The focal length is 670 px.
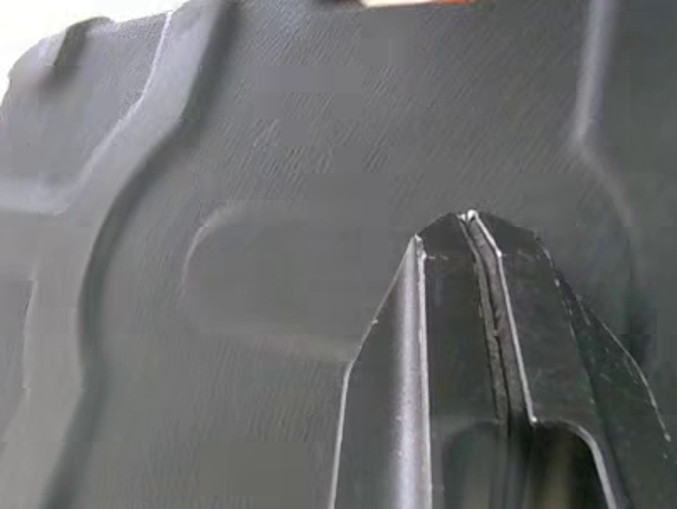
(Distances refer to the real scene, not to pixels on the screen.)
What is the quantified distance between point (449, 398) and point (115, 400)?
0.295 ft

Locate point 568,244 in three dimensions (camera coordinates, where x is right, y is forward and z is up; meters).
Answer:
(0.035, 0.098, 0.001)

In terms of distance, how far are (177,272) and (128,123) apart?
4.5 centimetres

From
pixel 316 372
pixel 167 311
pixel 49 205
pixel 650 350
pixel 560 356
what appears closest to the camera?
pixel 560 356

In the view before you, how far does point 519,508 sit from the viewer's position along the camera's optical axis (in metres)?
0.062

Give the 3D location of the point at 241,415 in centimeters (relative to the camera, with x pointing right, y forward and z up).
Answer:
(-1.6, 11.8, -2.7)

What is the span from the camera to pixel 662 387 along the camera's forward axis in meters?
0.088

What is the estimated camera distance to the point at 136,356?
5.28 inches

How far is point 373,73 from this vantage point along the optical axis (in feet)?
0.420

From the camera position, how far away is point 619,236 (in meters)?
0.095

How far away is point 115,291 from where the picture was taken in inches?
5.60

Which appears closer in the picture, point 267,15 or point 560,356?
point 560,356

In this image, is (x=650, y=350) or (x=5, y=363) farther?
(x=5, y=363)

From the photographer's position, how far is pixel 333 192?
0.405 feet

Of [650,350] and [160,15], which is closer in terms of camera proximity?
[650,350]

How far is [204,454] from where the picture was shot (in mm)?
120

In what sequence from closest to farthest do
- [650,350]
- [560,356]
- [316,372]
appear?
[560,356]
[650,350]
[316,372]

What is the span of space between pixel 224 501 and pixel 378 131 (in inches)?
2.74

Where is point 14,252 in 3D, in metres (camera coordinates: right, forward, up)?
(-0.077, 0.166, 0.001)

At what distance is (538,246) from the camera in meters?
0.082

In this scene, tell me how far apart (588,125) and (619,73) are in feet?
0.035

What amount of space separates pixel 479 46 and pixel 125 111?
88 millimetres

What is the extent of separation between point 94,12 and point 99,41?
0.370 feet
